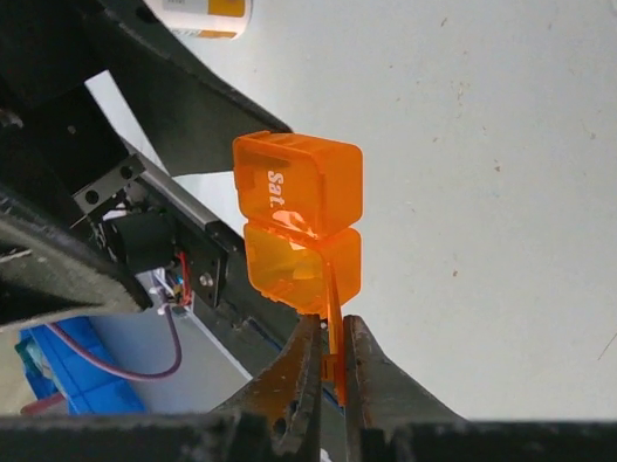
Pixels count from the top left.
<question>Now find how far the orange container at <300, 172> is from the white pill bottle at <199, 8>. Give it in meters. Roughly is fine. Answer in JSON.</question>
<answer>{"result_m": 0.26}</answer>
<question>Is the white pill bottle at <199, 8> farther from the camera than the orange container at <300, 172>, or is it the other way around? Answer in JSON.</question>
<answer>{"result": "white pill bottle"}</answer>
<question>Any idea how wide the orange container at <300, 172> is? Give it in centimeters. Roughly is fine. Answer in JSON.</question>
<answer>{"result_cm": 3}</answer>
